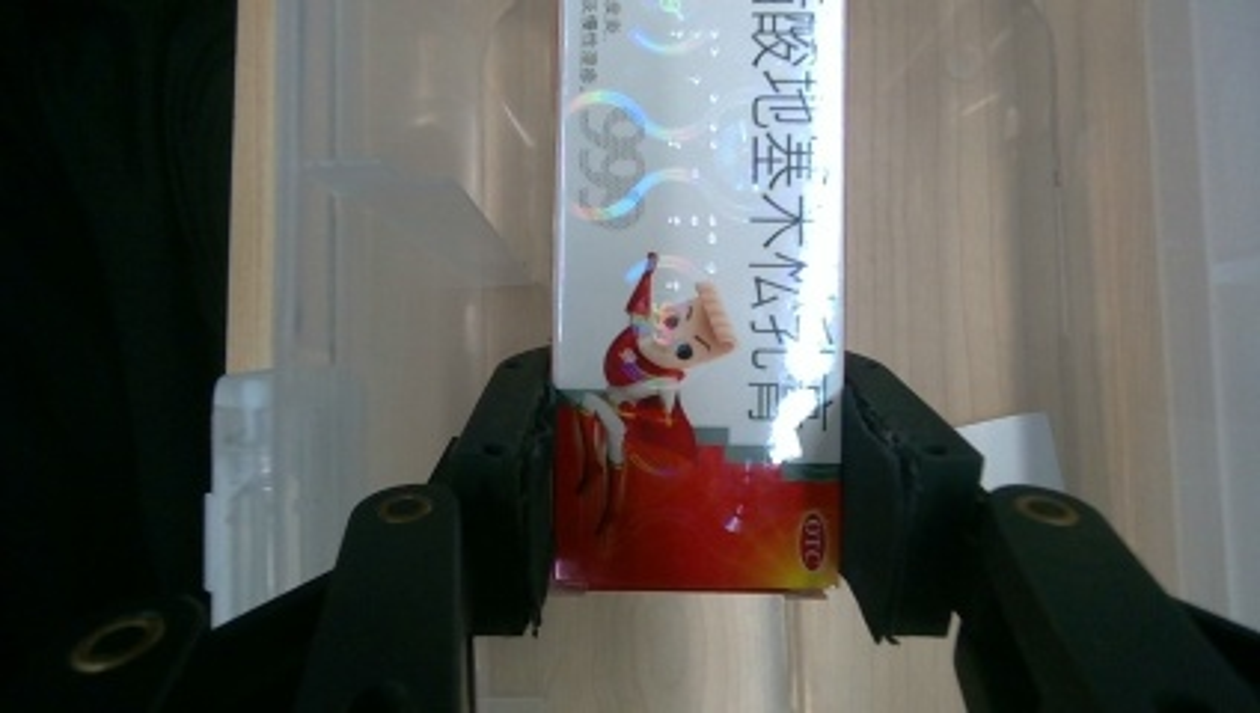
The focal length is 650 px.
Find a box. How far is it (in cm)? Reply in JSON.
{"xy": [702, 84], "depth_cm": 8.9}
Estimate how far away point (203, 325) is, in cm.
22.6
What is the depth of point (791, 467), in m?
0.088
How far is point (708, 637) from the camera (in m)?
0.189
